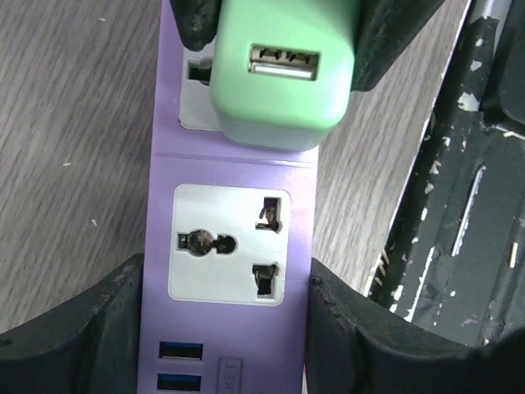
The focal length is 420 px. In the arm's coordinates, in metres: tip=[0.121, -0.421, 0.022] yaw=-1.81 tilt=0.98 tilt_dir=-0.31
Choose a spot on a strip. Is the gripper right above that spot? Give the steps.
Strip: at (230, 170)
Going straight down, the gripper lands at: (221, 266)
Gap right in the picture ~ -0.001 m
Gap up in the picture ~ 0.028 m
Picture right, in the arm's axes = (cos(yaw), sin(yaw)) = (cos(-1.81), sin(-1.81)) = (-0.237, -0.972)
Picture up, in the arm's axes = (-sin(yaw), cos(yaw)) = (0.972, -0.237)
Move = gap right * picture right + gap up * picture up = -0.001 * (-0.237, -0.972) + 0.028 * (0.972, -0.237) = (0.027, -0.006) m
Target = tip + move = (0.121, -0.421) + (0.027, -0.006) = (0.148, -0.427) m
Length of the move = sqrt(0.027**2 + (-0.006)**2) = 0.028 m
Lined up (within 0.02 m)? 0.028 >= 0.02, so no
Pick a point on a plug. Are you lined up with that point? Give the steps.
Plug: at (283, 87)
Going straight down, the gripper lands at: (221, 266)
Gap right in the picture ~ 0.003 m
Gap up in the picture ~ 0.033 m
Picture right, in the arm's axes = (cos(yaw), sin(yaw)) = (cos(-1.81), sin(-1.81)) = (-0.237, -0.972)
Picture up, in the arm's axes = (-sin(yaw), cos(yaw)) = (0.972, -0.237)
Move = gap right * picture right + gap up * picture up = 0.003 * (-0.237, -0.972) + 0.033 * (0.972, -0.237) = (0.031, -0.011) m
Target = tip + move = (0.121, -0.421) + (0.031, -0.011) = (0.152, -0.432) m
Length of the move = sqrt(0.031**2 + (-0.011)**2) = 0.033 m
Lined up (within 0.02 m)? 0.033 >= 0.02, so no
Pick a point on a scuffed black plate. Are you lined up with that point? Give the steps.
Scuffed black plate: at (516, 175)
Going straight down, the gripper lands at: (221, 266)
Gap right in the picture ~ 0.123 m
Gap up in the picture ~ 0.037 m
Picture right, in the arm's axes = (cos(yaw), sin(yaw)) = (cos(-1.81), sin(-1.81)) = (-0.237, -0.972)
Picture up, in the arm's axes = (-sin(yaw), cos(yaw)) = (0.972, -0.237)
Move = gap right * picture right + gap up * picture up = 0.123 * (-0.237, -0.972) + 0.037 * (0.972, -0.237) = (0.007, -0.128) m
Target = tip + move = (0.121, -0.421) + (0.007, -0.128) = (0.128, -0.549) m
Length of the move = sqrt(0.007**2 + (-0.128)**2) = 0.128 m
Lined up (within 0.02 m)? 0.128 >= 0.02, so no
